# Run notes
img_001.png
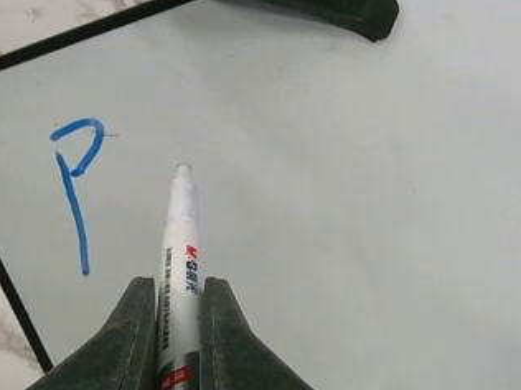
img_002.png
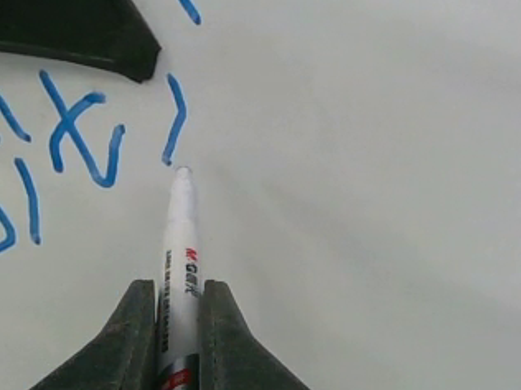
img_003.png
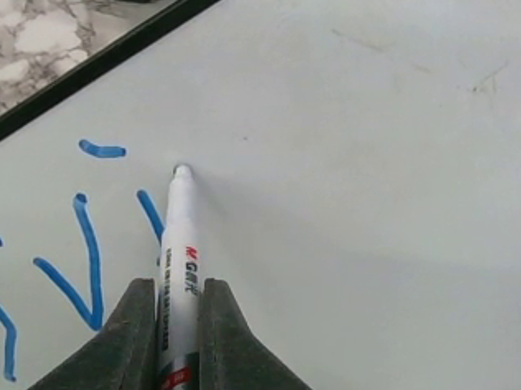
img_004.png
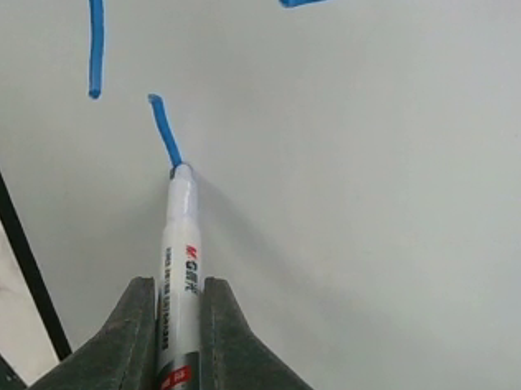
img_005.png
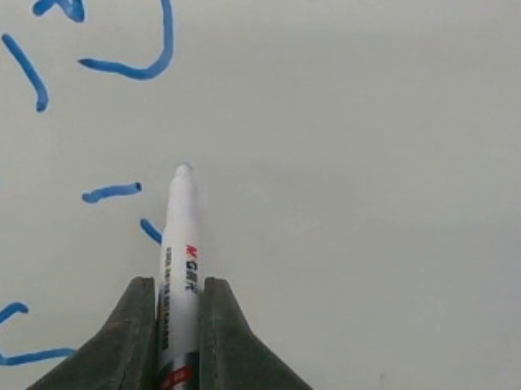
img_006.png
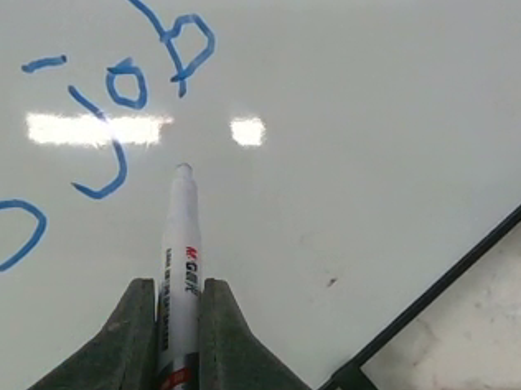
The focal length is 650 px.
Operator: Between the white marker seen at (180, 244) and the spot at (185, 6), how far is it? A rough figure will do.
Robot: 16 cm
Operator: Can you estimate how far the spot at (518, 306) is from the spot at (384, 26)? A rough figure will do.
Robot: 15 cm
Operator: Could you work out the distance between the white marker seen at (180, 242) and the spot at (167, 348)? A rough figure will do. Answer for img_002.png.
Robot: 5 cm
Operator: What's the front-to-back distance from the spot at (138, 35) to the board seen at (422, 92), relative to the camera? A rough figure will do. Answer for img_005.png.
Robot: 3 cm
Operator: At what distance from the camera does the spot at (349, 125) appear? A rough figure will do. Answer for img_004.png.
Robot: 19 cm
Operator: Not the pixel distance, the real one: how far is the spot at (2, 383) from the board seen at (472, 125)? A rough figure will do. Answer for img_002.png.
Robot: 21 cm
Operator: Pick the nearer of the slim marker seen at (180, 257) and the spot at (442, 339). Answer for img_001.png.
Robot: the slim marker seen at (180, 257)
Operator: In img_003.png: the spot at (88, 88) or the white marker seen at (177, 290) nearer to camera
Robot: the white marker seen at (177, 290)
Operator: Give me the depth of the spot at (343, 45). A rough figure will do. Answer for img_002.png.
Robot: 22 cm
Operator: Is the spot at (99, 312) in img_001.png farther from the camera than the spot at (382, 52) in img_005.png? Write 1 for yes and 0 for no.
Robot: 1
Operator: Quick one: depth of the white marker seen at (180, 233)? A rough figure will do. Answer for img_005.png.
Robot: 16 cm
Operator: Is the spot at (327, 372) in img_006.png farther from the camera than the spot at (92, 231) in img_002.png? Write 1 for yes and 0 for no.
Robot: 1
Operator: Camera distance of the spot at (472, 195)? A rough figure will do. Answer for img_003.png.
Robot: 21 cm
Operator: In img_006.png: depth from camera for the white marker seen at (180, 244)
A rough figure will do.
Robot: 15 cm
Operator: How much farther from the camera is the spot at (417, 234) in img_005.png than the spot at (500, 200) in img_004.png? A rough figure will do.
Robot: 6 cm
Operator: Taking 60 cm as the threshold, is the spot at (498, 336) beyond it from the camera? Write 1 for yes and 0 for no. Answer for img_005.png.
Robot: 0
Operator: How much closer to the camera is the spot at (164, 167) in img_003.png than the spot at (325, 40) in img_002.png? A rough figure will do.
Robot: 3 cm
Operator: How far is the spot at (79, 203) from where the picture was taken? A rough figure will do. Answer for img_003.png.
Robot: 18 cm
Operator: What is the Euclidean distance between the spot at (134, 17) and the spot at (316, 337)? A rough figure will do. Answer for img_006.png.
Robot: 17 cm
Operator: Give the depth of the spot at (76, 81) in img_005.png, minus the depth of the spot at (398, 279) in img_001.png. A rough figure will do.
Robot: -8 cm
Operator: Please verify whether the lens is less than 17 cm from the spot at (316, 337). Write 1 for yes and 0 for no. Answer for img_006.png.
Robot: 0
